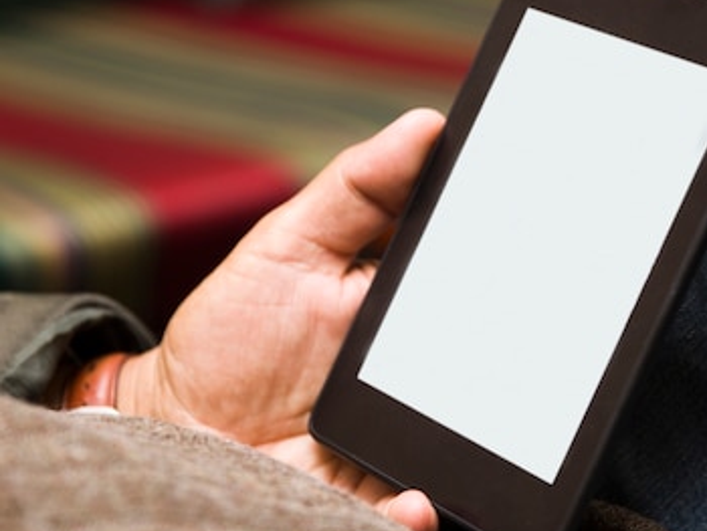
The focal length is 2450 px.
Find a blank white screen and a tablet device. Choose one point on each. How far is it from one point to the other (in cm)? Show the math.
Blank white screen: pixel (546, 239), depth ≈ 71.0 cm
Tablet device: pixel (548, 241), depth ≈ 70.9 cm
Offset in the image plane ≈ 0.1 cm
Depth offset = 71.0 − 70.9 = 0.1 cm
Straight-line distance = √(offset in the image plane² + depth offset²) = √(0.1² + 0.1²) = 0.1 cm
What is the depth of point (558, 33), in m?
0.732
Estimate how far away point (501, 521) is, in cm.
68.7
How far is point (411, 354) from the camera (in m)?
0.741
